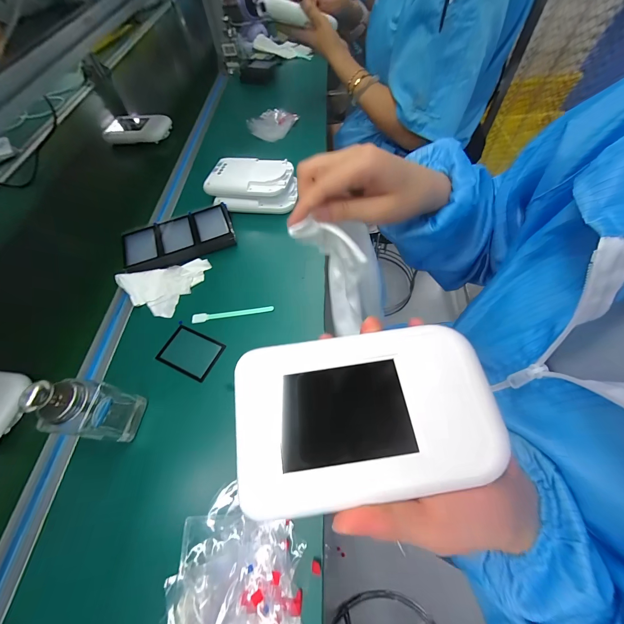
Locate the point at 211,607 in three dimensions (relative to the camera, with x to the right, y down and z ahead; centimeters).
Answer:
(-8.7, 25.5, 23.9)

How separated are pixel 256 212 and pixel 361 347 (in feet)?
1.377

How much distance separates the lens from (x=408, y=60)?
1.616 feet

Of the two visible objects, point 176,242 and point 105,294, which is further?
point 105,294

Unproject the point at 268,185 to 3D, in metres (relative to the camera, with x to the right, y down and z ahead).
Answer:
(-0.075, -0.221, 0.484)

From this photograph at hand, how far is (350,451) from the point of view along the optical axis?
154mm

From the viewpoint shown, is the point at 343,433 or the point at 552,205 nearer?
the point at 343,433

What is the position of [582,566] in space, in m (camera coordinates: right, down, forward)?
(0.148, 0.140, 0.152)

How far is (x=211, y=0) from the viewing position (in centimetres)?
71.6

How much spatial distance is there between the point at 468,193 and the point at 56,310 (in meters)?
0.905

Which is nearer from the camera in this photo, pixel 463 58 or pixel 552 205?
pixel 552 205

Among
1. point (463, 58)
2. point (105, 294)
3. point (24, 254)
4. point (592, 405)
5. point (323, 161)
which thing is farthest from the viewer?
point (105, 294)

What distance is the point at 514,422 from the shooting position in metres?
0.227

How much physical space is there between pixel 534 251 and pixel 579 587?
21.6cm

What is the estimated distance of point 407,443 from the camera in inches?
6.11

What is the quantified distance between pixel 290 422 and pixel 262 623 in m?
0.227

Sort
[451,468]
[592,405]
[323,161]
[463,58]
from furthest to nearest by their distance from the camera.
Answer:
[463,58]
[323,161]
[592,405]
[451,468]

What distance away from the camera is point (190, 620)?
240mm

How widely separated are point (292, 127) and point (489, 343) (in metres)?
0.669

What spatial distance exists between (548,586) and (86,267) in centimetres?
92.2

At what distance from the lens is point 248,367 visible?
0.176 meters

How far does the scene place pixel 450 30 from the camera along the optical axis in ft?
1.434

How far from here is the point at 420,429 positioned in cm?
16.1
